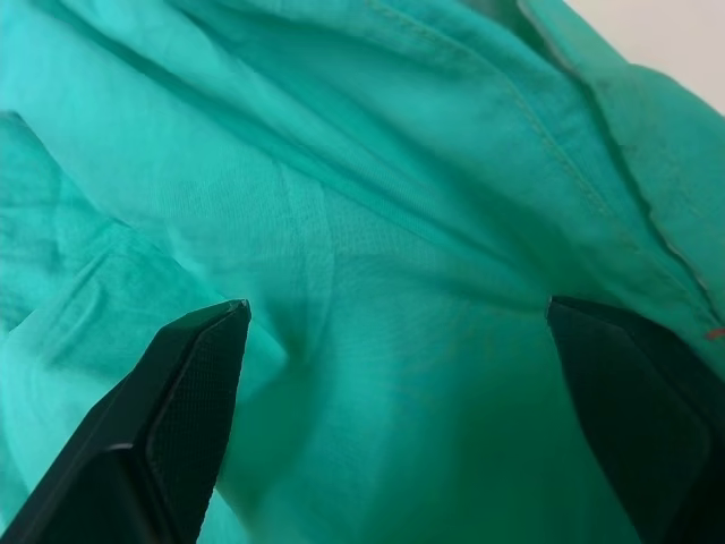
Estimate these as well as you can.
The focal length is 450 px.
Depth to the fabric seen at (374, 170), please. Use cm. Answer in JSON.
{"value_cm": 10.0}
Length of the straight line joining the fabric seen at (374, 170) and the spot at pixel (433, 368)? Use cm. Answer in JSON.
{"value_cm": 4.7}
Is it the spot at pixel (673, 376) or the spot at pixel (320, 122) that's farther from the camera? Answer in JSON.
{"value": "spot at pixel (320, 122)"}
Estimate how far from the lens the spot at pixel (496, 268) is. Use cm. Answer in JSON.
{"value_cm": 9.7}
Estimate how far from the lens the spot at pixel (250, 255) is. Use cm. Answer in JSON.
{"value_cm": 10.7}
